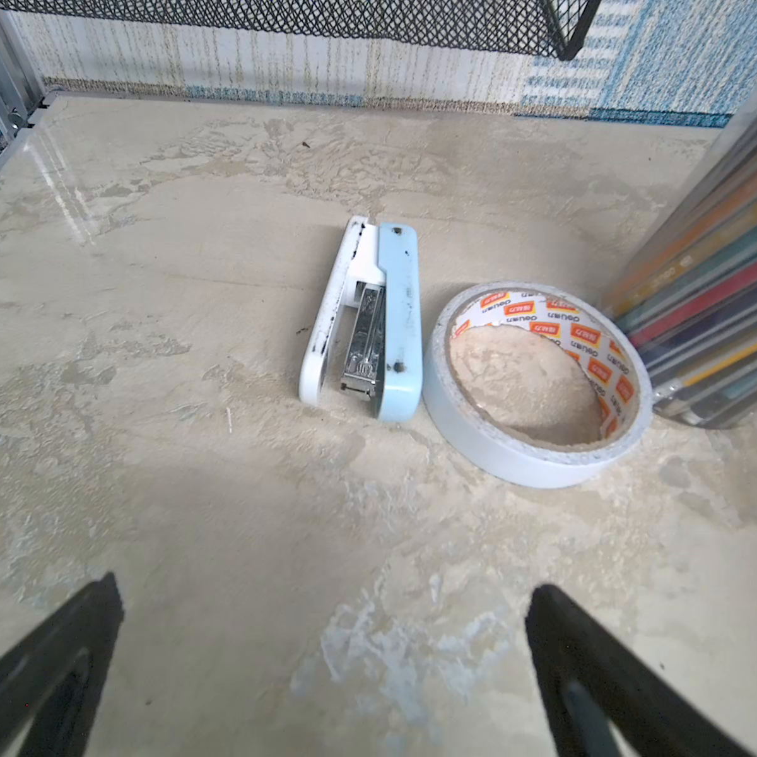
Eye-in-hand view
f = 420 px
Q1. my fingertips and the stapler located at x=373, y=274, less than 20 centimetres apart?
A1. Yes.

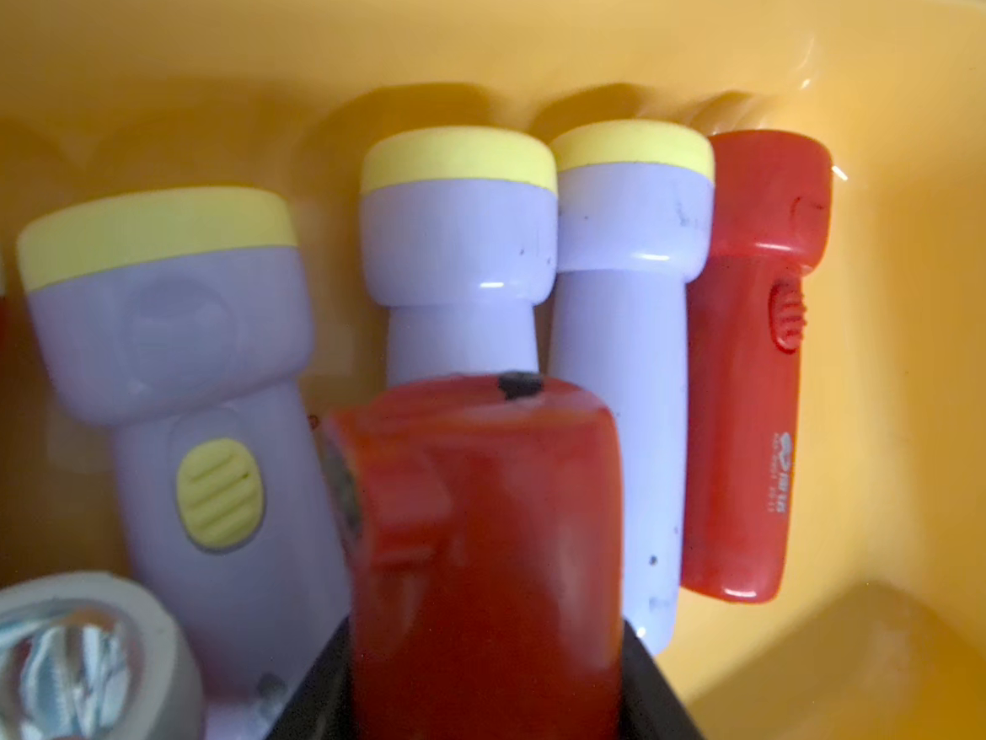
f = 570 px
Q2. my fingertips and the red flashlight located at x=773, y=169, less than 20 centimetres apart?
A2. Yes.

